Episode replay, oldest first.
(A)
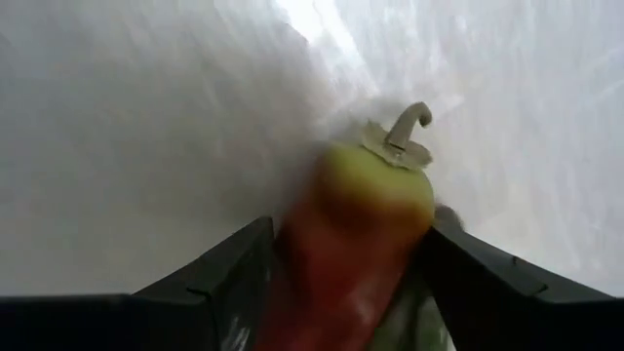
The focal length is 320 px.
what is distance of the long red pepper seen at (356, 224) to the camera 8.7 centimeters.
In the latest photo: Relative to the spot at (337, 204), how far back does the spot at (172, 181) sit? 2.4 centimeters.
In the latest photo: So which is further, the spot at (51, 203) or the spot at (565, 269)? The spot at (565, 269).
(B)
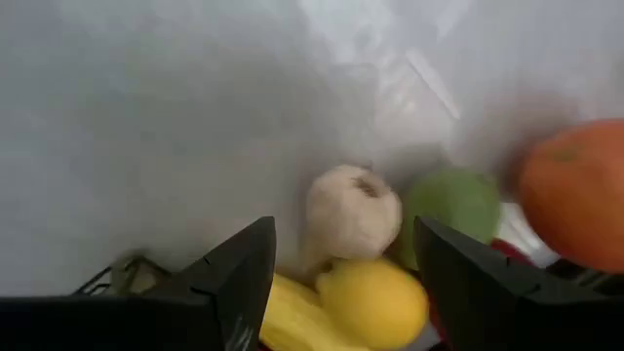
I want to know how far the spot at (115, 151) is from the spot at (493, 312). 17.0 centimeters.
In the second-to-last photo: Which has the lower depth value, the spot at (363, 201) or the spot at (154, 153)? The spot at (363, 201).
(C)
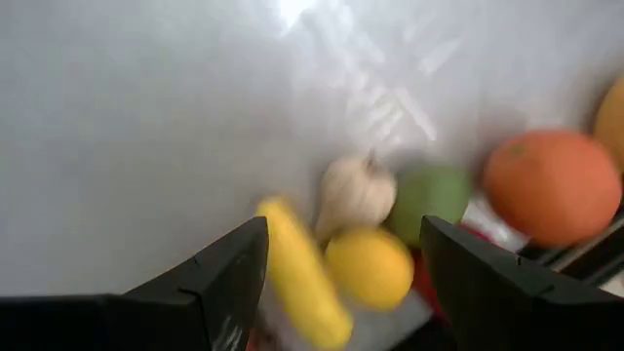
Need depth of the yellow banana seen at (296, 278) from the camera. 20.8 centimeters.
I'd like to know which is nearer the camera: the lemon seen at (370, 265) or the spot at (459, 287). The spot at (459, 287).
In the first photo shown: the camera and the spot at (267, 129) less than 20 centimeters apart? Yes.
